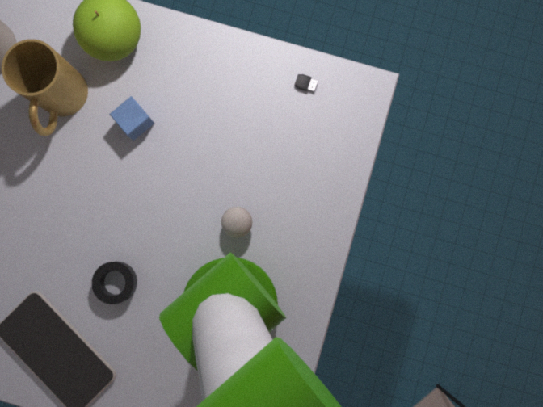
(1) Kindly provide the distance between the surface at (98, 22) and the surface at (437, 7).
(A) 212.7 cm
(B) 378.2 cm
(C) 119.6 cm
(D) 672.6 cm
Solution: C
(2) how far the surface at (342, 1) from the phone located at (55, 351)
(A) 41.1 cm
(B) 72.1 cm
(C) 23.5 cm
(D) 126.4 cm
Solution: D
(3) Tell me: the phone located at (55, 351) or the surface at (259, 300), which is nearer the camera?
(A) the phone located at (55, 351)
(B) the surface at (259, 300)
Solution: B
